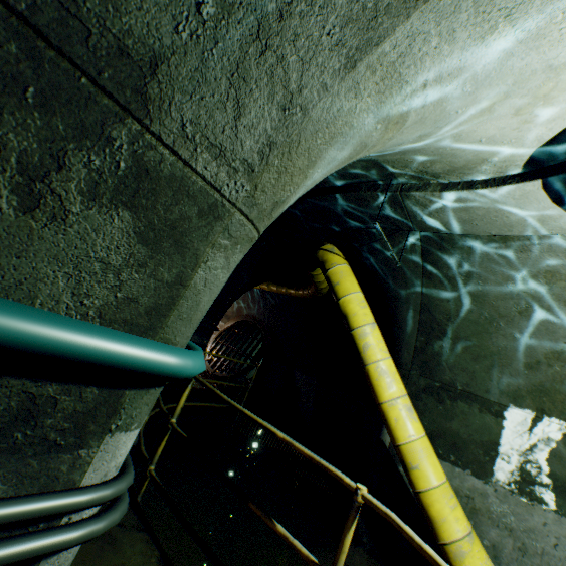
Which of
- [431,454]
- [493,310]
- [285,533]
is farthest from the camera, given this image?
[493,310]

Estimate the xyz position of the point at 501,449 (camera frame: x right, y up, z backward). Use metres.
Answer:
(2.76, -2.10, -4.11)

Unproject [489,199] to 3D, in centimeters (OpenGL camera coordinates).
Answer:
(187, 76, -287)

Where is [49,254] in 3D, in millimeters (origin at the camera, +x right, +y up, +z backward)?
(-615, 76, -856)

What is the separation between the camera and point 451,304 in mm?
4481

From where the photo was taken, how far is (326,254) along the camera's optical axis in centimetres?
500

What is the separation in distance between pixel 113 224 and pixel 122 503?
1.03m

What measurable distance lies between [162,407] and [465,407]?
3975mm

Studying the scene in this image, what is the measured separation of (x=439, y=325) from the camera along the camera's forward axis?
4.70 meters

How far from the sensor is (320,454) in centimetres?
960

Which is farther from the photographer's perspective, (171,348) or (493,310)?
(493,310)

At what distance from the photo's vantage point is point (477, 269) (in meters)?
4.00

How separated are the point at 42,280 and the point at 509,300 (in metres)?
4.61

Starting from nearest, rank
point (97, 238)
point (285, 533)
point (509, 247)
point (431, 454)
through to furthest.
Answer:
point (97, 238) < point (285, 533) < point (509, 247) < point (431, 454)

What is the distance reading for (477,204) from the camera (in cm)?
300

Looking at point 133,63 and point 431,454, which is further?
point 431,454

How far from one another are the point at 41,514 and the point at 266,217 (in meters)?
1.21

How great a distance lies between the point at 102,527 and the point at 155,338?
0.63 meters

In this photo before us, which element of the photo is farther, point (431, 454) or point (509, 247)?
point (431, 454)

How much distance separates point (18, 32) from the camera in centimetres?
67

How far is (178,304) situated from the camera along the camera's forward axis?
120 cm

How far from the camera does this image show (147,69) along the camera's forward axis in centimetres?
84

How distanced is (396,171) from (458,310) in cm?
241
